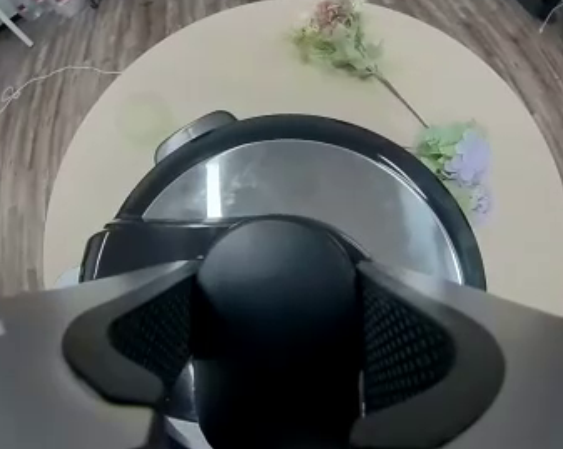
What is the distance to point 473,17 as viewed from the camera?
1.131 m

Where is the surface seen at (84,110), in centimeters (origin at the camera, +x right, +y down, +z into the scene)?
(-130.8, -65.4, 128.0)

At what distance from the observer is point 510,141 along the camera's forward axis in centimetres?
35.8

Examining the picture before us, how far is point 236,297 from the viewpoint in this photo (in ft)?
0.331

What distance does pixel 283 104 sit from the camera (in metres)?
0.394

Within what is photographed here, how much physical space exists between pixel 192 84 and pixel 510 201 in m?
0.616

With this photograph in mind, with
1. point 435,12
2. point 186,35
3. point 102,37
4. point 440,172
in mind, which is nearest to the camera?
point 440,172

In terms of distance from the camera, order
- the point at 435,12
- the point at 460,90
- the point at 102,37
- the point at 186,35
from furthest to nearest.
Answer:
the point at 102,37 → the point at 435,12 → the point at 186,35 → the point at 460,90

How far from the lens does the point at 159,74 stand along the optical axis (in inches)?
16.30

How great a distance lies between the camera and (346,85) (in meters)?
0.386

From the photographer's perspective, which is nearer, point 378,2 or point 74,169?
point 74,169

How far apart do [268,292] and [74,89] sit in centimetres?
210.3

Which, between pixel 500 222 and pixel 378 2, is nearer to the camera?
pixel 500 222

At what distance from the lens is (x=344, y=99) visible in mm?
385

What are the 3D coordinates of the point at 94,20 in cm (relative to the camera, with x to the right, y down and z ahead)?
(-163.6, -158.8, 135.7)

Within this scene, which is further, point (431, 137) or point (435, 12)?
point (435, 12)

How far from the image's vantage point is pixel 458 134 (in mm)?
289

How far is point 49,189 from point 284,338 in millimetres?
1858

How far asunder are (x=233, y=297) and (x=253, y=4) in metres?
0.608

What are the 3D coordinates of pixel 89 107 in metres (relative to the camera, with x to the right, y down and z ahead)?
(-1.269, -0.676, 1.278)

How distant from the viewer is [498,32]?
1.113 metres

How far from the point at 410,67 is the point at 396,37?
0.082 m

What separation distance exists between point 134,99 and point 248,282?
490 millimetres
